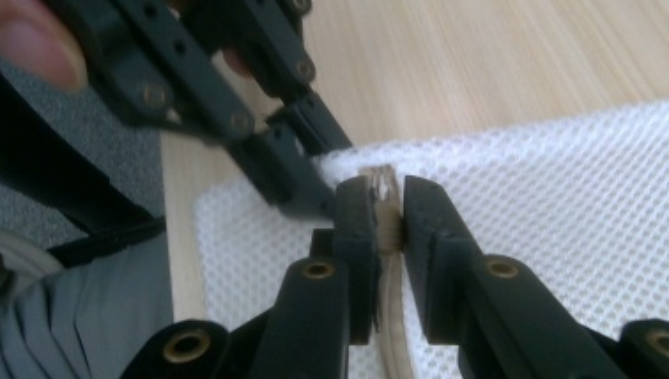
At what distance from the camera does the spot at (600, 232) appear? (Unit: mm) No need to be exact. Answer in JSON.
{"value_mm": 146}
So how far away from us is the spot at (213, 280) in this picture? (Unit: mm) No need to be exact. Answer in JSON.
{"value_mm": 159}
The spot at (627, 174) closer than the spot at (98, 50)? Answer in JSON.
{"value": false}
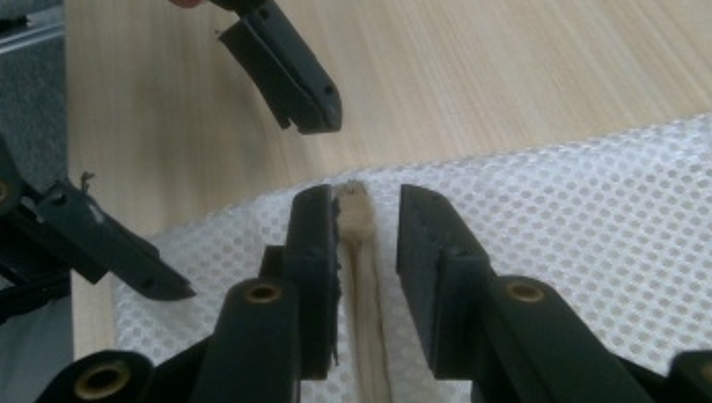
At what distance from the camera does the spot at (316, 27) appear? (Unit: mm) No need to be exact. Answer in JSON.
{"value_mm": 172}
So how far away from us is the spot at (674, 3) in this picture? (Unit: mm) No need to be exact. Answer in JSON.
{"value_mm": 162}
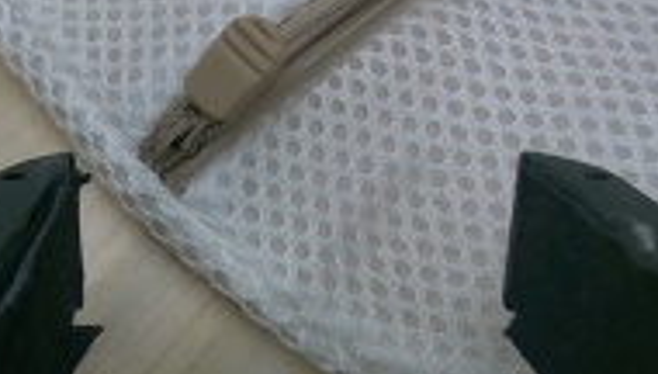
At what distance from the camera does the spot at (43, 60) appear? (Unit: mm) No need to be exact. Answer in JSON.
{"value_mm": 129}
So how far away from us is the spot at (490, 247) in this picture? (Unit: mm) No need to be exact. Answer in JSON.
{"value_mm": 130}
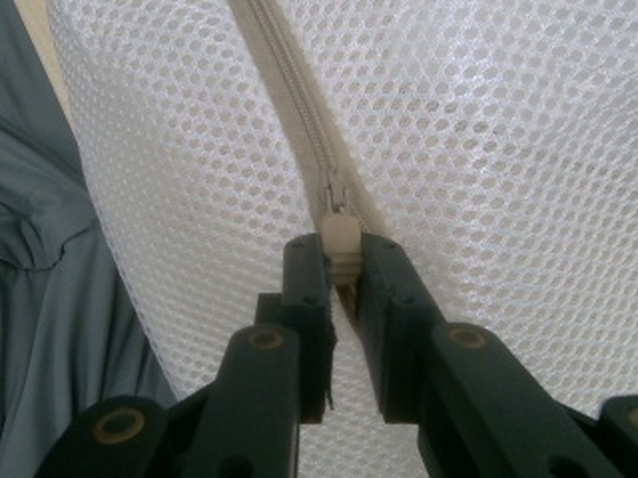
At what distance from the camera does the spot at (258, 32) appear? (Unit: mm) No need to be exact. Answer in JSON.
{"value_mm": 99}
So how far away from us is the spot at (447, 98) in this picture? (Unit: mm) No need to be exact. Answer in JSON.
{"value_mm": 123}
